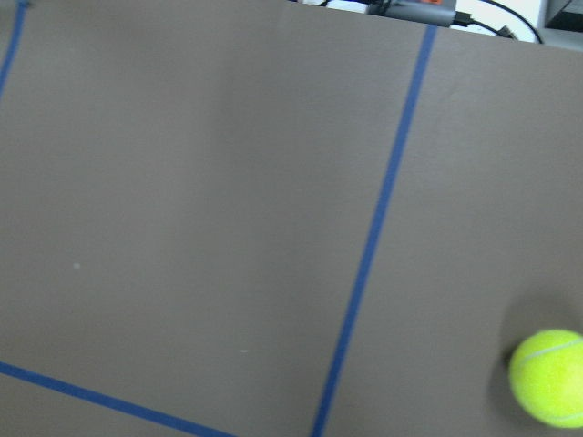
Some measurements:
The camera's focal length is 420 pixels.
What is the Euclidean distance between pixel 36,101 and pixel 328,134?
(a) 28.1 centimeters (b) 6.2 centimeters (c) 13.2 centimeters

a

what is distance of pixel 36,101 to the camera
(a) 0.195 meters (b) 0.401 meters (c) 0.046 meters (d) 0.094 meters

b

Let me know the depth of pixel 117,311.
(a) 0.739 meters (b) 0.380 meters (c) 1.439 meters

b

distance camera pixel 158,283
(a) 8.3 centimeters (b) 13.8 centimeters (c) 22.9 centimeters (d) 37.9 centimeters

d

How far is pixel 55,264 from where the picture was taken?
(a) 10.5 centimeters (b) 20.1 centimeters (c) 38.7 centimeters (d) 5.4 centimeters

c

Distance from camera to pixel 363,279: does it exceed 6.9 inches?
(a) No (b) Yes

b

